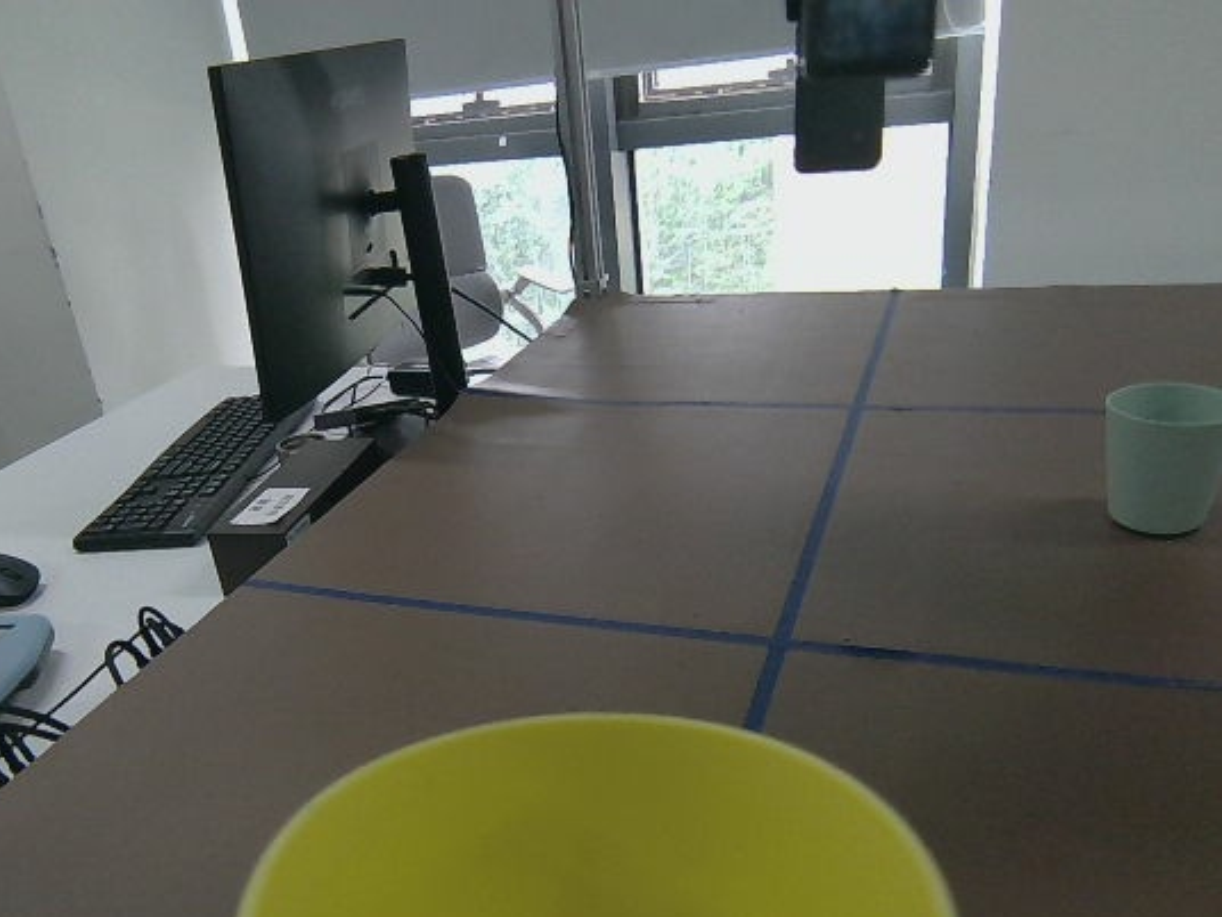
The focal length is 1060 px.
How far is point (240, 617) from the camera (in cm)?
75.7
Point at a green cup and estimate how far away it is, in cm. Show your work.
Position in the image: (1166, 432)
Edge pixels: (1172, 384), (1172, 534)
Apparent size = 534 - 384 = 150 px
True size ≈ 10.2 cm
Depth = focal length × true size / apparent size = 1060 × 10.2 / 150 = 72.1 cm
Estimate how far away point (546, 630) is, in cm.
68.8
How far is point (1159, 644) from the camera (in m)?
0.595
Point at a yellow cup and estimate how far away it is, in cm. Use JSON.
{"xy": [564, 902], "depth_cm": 15.3}
